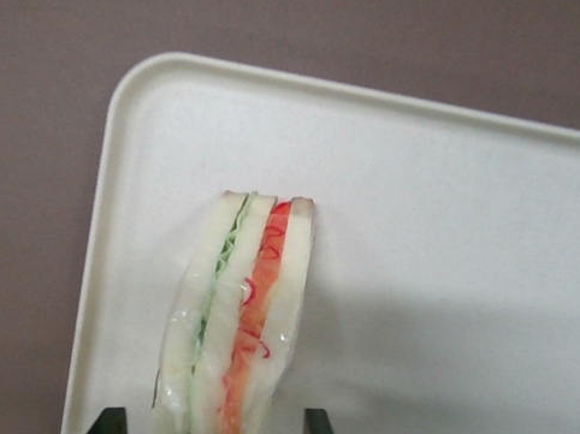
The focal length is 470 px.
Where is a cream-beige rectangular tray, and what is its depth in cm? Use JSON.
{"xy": [465, 284], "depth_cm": 23.7}
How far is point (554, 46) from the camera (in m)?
0.22
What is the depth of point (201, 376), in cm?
16.8
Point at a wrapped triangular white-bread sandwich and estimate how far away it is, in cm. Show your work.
Position in the image: (224, 357)
Edge pixels: (163, 342), (285, 370)
Apparent size = √((285 − 163)² + (370 − 342)²) = 125 px
Physical size ≈ 4.7 cm
Distance from the camera = focal length × physical size ÷ apparent size = 470 × 4.7 ÷ 125 = 17.7 cm
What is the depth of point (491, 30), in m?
0.22
